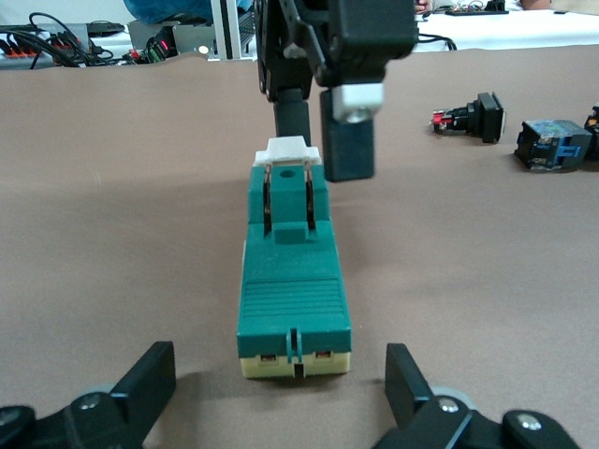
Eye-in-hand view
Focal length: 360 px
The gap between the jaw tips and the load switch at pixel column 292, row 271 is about 1.7 inches.
